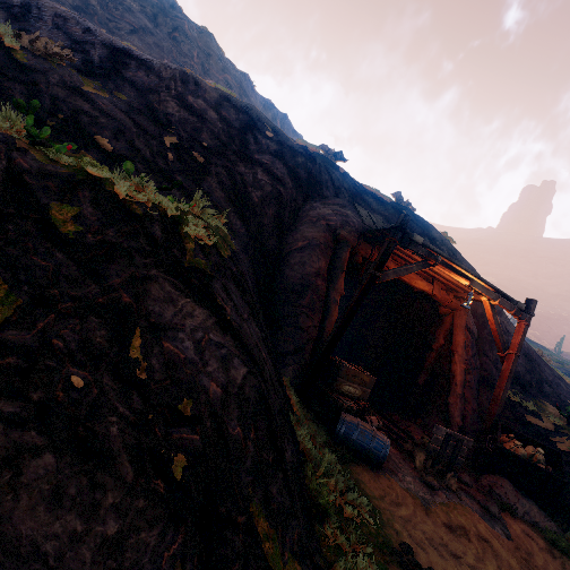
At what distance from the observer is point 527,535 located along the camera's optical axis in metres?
7.19

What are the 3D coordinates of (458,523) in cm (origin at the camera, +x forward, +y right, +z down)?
(627, 301, 407)

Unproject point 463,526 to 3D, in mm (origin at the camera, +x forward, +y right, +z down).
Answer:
(6229, 3064, 4106)

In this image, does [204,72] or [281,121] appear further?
[281,121]

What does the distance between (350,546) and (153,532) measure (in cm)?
285

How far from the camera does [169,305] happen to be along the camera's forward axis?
372 centimetres

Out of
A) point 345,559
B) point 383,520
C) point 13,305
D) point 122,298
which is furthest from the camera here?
point 383,520

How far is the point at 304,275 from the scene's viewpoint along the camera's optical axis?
9335 millimetres

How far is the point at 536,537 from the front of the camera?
719 cm

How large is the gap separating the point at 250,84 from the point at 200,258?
40319 millimetres

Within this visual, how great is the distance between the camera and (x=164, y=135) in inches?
366

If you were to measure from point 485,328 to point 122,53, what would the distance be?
15.8 meters

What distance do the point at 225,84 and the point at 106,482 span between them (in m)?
38.2

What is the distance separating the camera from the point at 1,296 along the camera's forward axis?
9.42ft

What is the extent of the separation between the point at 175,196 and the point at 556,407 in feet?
41.4

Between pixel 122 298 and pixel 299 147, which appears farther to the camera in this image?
pixel 299 147

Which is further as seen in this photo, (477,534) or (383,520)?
(477,534)

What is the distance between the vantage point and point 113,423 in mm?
2616

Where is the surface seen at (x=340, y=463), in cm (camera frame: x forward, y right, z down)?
(621, 96, 298)

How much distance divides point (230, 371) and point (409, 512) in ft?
14.2

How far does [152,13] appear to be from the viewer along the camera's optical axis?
2989cm

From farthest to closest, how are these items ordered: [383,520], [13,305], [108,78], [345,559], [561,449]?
[108,78] > [561,449] > [383,520] > [345,559] > [13,305]

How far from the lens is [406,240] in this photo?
8.32 metres
